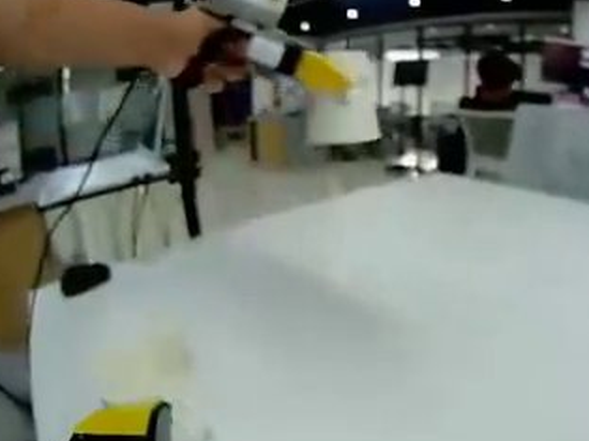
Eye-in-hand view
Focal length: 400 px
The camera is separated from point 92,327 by 486 millimeters.
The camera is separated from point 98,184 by 685 millimeters.
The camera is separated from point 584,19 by 3586 millimeters.
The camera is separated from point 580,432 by 231 millimeters.
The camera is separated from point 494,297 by 469 millimeters.
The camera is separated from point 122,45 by 346 millimeters.
